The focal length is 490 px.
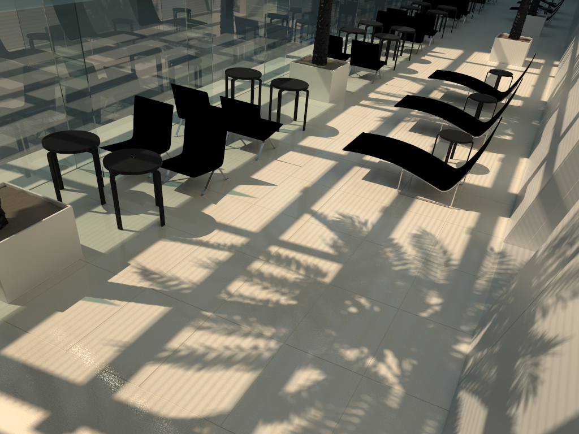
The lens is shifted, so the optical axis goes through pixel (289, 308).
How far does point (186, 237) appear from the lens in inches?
240

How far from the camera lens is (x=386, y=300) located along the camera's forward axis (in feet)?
17.8

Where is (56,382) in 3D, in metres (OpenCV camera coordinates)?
(-1.97, 0.63, 4.17)

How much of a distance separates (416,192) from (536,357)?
5048 mm

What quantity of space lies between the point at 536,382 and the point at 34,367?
12.9ft

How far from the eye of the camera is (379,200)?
729cm

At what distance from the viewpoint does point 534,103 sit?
470 inches

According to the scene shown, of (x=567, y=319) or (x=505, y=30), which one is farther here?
(x=505, y=30)

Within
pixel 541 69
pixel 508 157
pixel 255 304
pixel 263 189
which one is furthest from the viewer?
pixel 541 69

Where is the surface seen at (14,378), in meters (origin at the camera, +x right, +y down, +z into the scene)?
(-2.33, 0.59, 4.17)

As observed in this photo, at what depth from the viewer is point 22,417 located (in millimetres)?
3884

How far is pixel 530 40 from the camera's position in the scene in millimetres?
14795

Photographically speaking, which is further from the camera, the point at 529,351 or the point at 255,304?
the point at 255,304

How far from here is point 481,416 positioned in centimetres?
338

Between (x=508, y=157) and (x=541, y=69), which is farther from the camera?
(x=541, y=69)

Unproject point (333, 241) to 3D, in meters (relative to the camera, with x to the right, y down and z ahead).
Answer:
(0.56, -0.86, 6.29)

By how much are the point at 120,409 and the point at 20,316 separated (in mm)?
1617

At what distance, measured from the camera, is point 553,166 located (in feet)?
20.3

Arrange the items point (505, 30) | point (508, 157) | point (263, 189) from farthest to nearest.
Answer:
point (505, 30) → point (508, 157) → point (263, 189)

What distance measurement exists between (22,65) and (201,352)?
436 cm

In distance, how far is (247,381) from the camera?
14.3ft

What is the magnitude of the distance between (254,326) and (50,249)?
228 cm

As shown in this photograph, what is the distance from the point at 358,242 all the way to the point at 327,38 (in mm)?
6334
